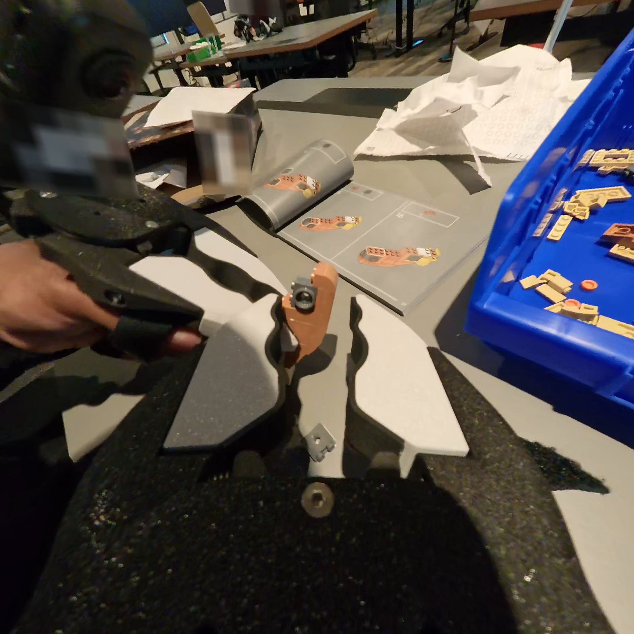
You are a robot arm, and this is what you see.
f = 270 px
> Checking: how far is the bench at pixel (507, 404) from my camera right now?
roughly 15.4 cm
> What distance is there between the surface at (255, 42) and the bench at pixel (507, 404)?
roughly 362.0 cm
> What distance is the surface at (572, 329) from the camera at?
roughly 12.0 cm
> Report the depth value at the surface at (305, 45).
roughly 186.0 cm
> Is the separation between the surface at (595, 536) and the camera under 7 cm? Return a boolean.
false
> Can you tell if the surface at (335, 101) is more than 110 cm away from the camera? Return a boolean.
false
